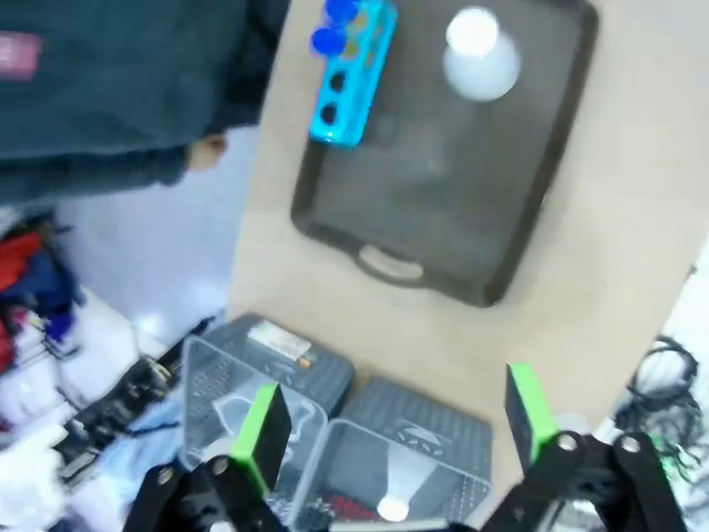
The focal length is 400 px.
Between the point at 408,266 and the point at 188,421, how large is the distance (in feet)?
1.417

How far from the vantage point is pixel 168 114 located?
48.0cm

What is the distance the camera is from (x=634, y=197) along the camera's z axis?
38.5 cm

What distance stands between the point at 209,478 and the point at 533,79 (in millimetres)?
462

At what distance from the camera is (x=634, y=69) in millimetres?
339

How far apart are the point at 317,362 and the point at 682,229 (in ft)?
1.686

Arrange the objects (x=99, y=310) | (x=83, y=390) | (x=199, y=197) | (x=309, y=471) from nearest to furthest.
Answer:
(x=309, y=471)
(x=199, y=197)
(x=99, y=310)
(x=83, y=390)

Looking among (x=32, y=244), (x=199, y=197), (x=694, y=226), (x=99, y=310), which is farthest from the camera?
(x=99, y=310)

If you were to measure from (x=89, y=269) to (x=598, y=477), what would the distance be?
2812mm

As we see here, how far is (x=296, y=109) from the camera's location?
49.5cm

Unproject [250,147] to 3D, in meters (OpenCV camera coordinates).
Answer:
(-0.437, -0.510, 1.564)

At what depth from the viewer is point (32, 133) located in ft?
1.080

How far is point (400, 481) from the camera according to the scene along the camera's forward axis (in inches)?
19.33

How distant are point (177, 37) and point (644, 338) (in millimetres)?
707

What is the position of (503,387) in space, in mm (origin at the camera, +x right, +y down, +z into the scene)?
(201, 158, 513)

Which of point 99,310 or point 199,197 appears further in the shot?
point 99,310

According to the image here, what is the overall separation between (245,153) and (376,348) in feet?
4.201

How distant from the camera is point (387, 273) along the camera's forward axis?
1.705 ft

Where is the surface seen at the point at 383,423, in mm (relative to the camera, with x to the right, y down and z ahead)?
(33, 187, 472)

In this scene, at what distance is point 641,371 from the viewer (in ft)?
1.832

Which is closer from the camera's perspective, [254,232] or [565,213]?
[565,213]

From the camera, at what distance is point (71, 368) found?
2.704 meters

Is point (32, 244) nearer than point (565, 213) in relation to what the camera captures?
No
